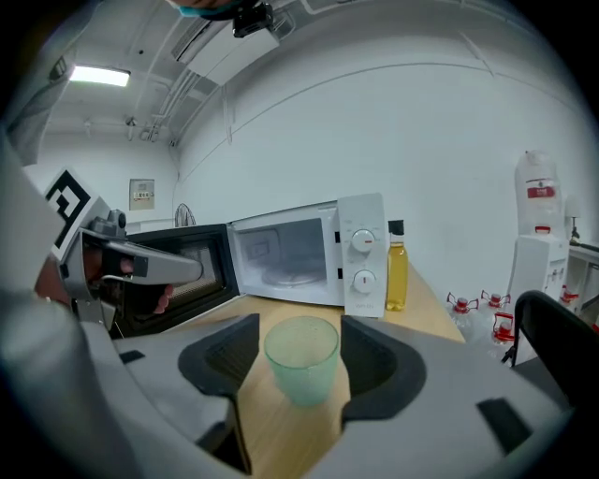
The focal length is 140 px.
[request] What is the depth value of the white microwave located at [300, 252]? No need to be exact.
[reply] Estimated at 628 mm.
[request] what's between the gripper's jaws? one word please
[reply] cup
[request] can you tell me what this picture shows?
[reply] a gripper holds a pale green cup in front of an open white microwave on a table, with a bottle of yellow liquid beside it and another hand-held gripper on the left near the microwave door.
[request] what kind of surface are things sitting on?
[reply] a light wooden tabletop
